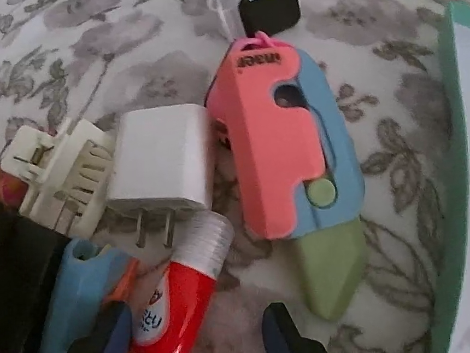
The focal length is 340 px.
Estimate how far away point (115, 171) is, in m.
0.13
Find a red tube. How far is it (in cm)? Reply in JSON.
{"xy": [171, 328], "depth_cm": 11.2}
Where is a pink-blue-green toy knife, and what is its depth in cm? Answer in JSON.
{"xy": [292, 147], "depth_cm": 10.8}
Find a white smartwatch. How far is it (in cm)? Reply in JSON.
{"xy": [264, 2], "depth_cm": 14.3}
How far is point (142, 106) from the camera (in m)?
0.17
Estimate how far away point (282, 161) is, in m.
0.11
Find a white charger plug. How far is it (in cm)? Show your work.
Location: (163, 163)
Endpoints: (112, 171), (212, 178)
Size in the image = √((212 − 112)² + (178 − 171)²) = 100 px
Actual size ≈ 4.0 cm
Distance = focal length × actual size ÷ size in the image = 340 × 4.0 ÷ 100 = 13.6 cm
